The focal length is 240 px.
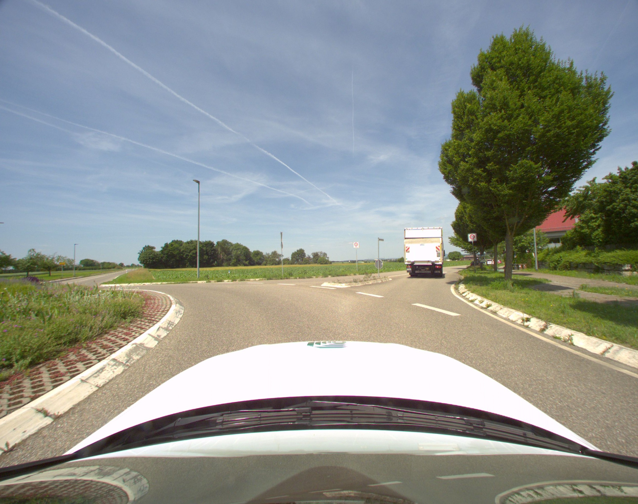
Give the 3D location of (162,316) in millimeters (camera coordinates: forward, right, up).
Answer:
(5503, -3714, -1493)

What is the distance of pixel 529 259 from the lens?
35.0 meters

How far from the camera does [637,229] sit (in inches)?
542

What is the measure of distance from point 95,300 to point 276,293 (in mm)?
5755

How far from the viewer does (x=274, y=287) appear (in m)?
12.7

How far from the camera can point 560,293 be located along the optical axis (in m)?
8.31

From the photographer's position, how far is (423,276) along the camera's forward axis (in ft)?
62.6

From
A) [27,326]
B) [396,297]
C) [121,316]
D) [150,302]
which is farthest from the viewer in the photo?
[396,297]

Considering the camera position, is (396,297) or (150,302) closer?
(150,302)

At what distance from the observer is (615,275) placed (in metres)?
12.9

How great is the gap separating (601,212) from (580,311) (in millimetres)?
16395

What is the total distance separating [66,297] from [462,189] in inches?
500

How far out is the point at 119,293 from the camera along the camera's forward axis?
6.56 m

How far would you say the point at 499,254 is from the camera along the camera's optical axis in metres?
61.2

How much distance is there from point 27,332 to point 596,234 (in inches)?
1108

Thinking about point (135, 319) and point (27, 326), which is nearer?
point (27, 326)

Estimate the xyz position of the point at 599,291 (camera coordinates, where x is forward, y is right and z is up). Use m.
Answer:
(8.25, 9.55, -1.41)

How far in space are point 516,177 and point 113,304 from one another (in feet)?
37.9

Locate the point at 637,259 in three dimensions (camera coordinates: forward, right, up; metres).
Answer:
(12.69, 16.70, -0.44)

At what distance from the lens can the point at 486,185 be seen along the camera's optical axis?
29.4 feet

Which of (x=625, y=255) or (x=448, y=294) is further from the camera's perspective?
(x=625, y=255)

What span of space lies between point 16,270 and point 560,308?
8703 centimetres

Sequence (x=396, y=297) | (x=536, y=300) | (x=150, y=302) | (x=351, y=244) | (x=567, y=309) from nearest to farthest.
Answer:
(x=567, y=309), (x=536, y=300), (x=150, y=302), (x=396, y=297), (x=351, y=244)
